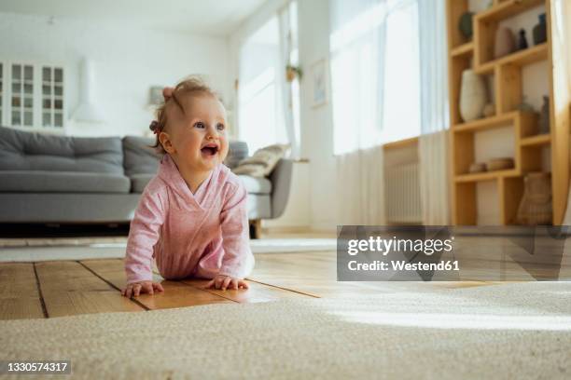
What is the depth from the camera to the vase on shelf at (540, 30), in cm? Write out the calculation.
Edges: (539, 14), (540, 43)
Actual span across the view ≈ 17.1 cm
Span in the image = √((540 − 539)² + (43 − 14)²) = 29 px
Focal length ≈ 520 px
Distance = focal length × actual span / span in the image = 520 × 17.1 / 29 = 306.6 cm
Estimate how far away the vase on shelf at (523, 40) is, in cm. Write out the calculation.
Edges: (523, 28), (523, 49)
Actual span across the view ≈ 13.2 cm
Span in the image = 49 − 28 = 21 px
Distance = focal length × actual span / span in the image = 520 × 13.2 / 21 = 326.9 cm
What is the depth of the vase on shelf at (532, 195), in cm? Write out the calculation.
Edges: (534, 172), (534, 226)
Actual span across the view ≈ 31.2 cm
Span in the image = 226 − 172 = 54 px
Distance = focal length × actual span / span in the image = 520 × 31.2 / 54 = 300.4 cm
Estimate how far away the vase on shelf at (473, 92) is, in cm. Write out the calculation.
Edges: (471, 69), (471, 121)
Actual span across the view ≈ 35.2 cm
Span in the image = 121 − 69 = 52 px
Distance = focal length × actual span / span in the image = 520 × 35.2 / 52 = 352.0 cm
